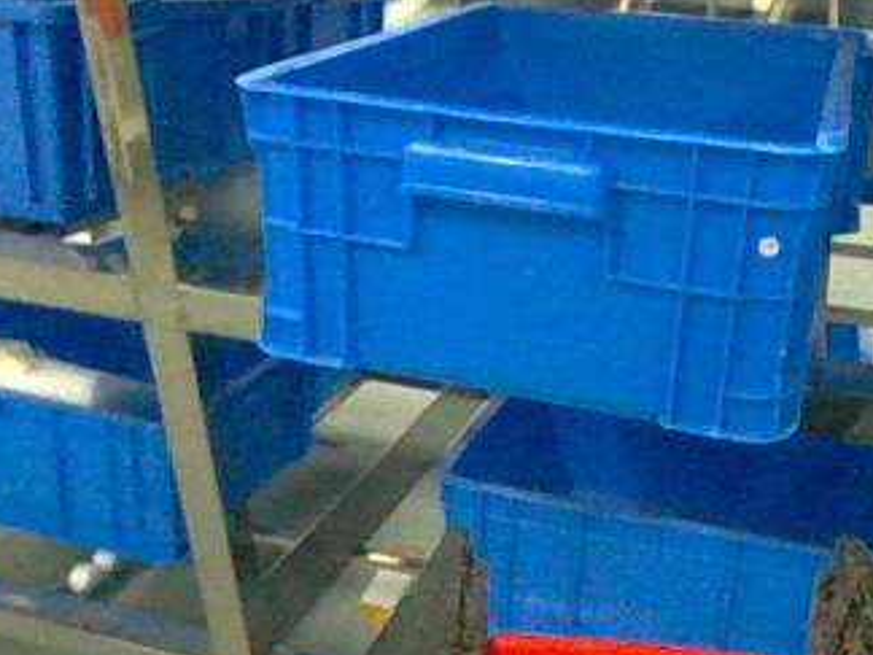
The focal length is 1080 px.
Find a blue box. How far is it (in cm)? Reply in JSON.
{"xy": [545, 203], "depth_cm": 53.5}
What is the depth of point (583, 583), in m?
0.974
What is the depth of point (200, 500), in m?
0.889
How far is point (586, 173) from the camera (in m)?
0.525
